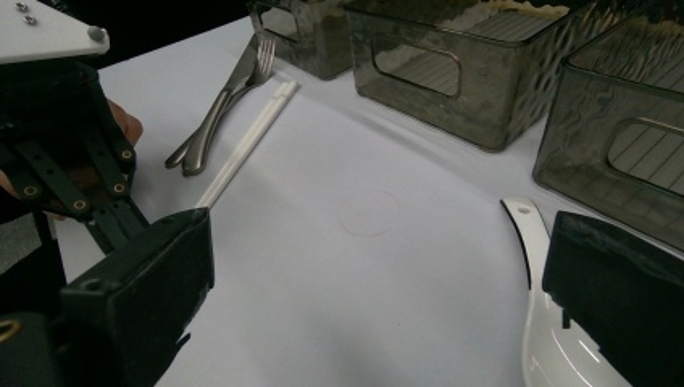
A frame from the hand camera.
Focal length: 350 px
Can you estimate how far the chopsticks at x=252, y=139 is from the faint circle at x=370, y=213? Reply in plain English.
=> The distance of the faint circle at x=370, y=213 from the chopsticks at x=252, y=139 is about 0.139m.
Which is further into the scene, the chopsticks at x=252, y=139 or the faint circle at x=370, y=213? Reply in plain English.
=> From the camera's viewpoint, the farther of the chopsticks at x=252, y=139 and the faint circle at x=370, y=213 is the chopsticks.
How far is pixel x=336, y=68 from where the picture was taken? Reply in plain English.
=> Pixel x=336, y=68 appears at a camera distance of 0.354m.
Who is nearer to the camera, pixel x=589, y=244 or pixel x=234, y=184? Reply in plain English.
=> Of pixel x=589, y=244 and pixel x=234, y=184, the shallower in depth is pixel x=589, y=244.
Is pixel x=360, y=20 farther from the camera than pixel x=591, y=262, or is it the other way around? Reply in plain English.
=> Out of pixel x=360, y=20 and pixel x=591, y=262, the one further from the camera is pixel x=360, y=20.
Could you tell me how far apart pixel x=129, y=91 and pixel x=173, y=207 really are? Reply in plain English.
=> Taking depth into account, pixel x=129, y=91 and pixel x=173, y=207 are 0.253m apart.
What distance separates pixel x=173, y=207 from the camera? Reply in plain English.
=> The distance from the camera to pixel x=173, y=207 is 0.255m.
